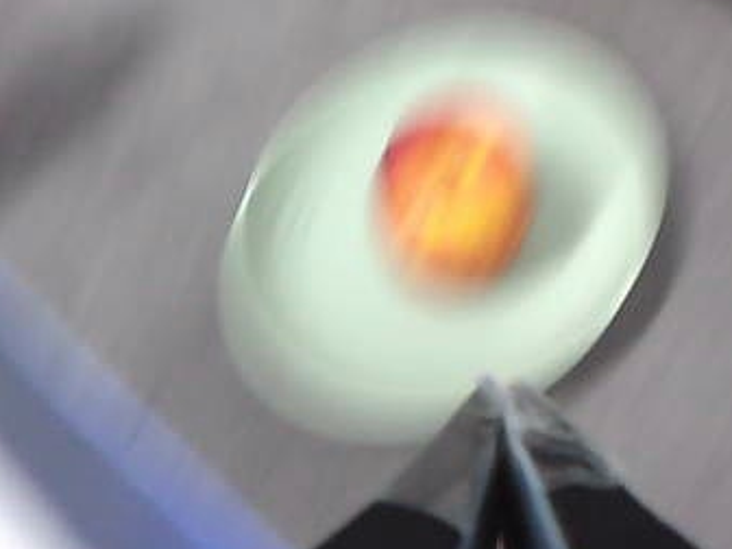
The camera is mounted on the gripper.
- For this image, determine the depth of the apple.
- Approximately 40.1cm.
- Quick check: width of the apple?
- Approximately 6.6cm.
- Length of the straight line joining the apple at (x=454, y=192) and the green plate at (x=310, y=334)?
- Approximately 10.7cm.
